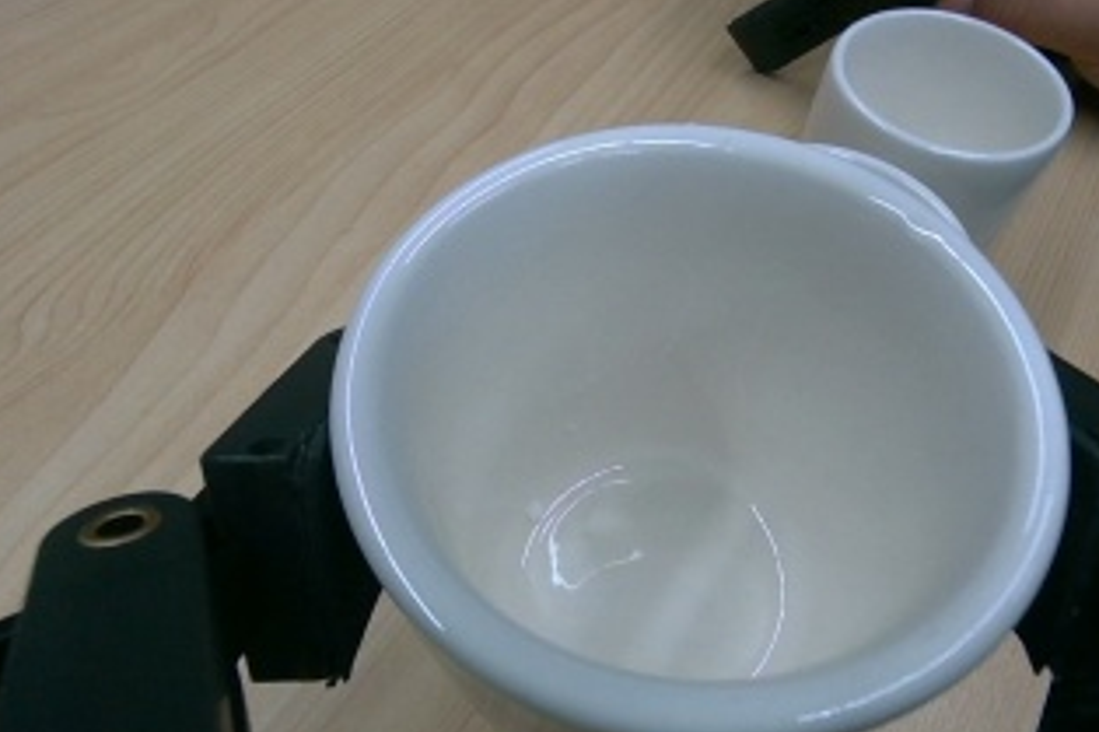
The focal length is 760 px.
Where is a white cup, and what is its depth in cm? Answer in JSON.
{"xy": [701, 446], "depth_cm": 12.1}
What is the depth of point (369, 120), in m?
0.272
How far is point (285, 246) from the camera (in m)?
0.237
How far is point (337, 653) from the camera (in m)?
0.080
